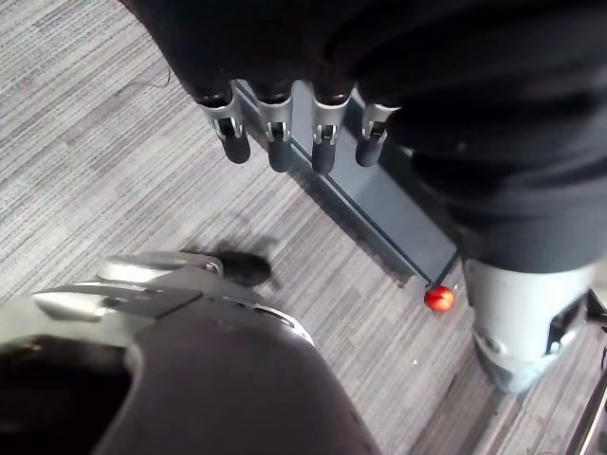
Give me the range from the camera to point 182,360.
A: 5.6 cm
B: 10.2 cm
C: 34.3 cm
D: 18.7 cm
Answer: B
How far are point 182,360 and point 391,422 from each other?
A: 114.6 cm
B: 189.6 cm
C: 41.8 cm
D: 69.2 cm
Answer: D
What distance separates point 222,15 from point 136,98?
A: 227.0 cm
B: 118.7 cm
C: 62.0 cm
D: 434.4 cm
Answer: C
What distance is point 391,422 from the camera at?
A: 45.7 cm
B: 127.1 cm
C: 90.4 cm
D: 64.3 cm
Answer: D
From where this photo was taken, how far away is point 189,106?
A: 96.8 cm
B: 57.8 cm
Answer: B
Distance of point 492,309 from the lens?
A: 8.7 cm
B: 17.5 cm
Answer: A
